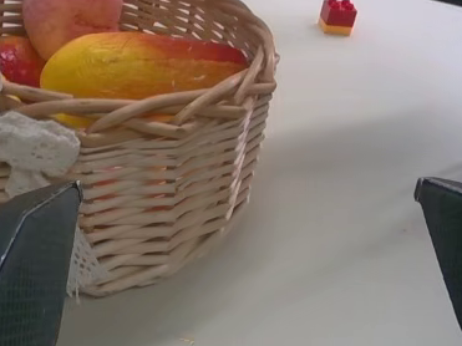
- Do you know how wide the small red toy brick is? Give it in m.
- approximately 0.036m
